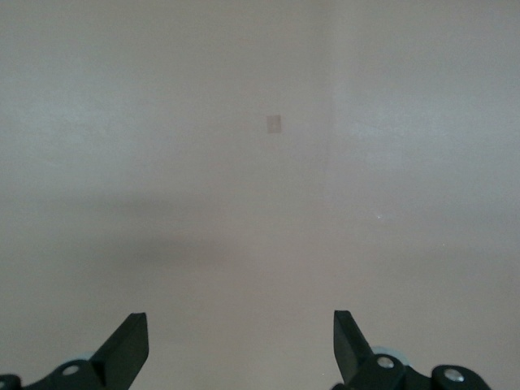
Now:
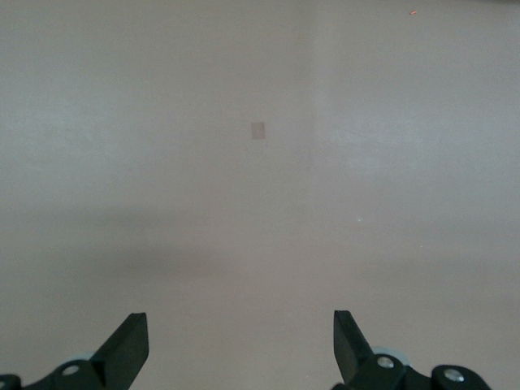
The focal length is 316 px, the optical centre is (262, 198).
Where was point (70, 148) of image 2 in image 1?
[84, 143]
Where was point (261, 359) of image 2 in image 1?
[276, 356]
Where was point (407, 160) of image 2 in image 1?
[430, 154]
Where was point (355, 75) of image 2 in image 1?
[376, 65]
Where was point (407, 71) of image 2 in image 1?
[433, 59]
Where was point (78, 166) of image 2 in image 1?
[93, 162]
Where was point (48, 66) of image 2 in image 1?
[61, 60]
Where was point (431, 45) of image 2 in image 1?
[459, 30]
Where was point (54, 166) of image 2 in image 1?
[69, 162]
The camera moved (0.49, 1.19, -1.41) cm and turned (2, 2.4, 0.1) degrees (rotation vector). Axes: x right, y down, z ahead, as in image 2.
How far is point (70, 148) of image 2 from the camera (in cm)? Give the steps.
Same point in image 1: (84, 143)
Lens distortion: small
With the camera's turn undone = (84, 143) rotated by (-2, -2.4, -0.1) degrees = (67, 153)
Shift in y = 153 - 148 = 5 px, too small to triangulate
Depth by eye: about 54.6 cm
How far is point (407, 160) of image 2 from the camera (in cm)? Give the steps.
Same point in image 1: (430, 154)
Lens distortion: small
With the camera's turn undone = (430, 154) rotated by (-2, -2.4, -0.1) degrees = (413, 166)
Shift in x = 413 - 407 = 6 px, too small to triangulate
Depth by eye: about 56.7 cm
